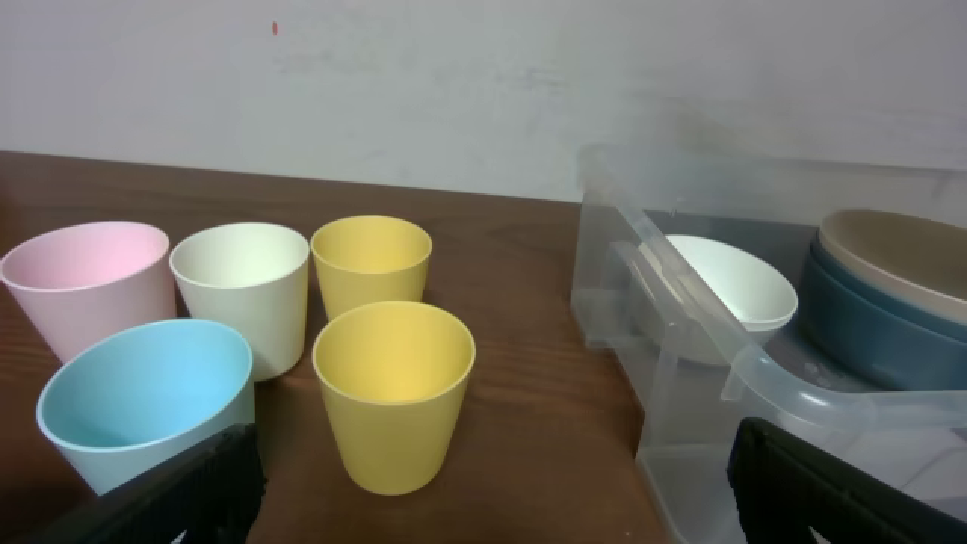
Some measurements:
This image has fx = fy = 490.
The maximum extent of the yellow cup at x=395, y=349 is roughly 98 mm.
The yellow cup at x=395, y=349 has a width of 68 mm.
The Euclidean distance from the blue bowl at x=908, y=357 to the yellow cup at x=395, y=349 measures 347 mm.
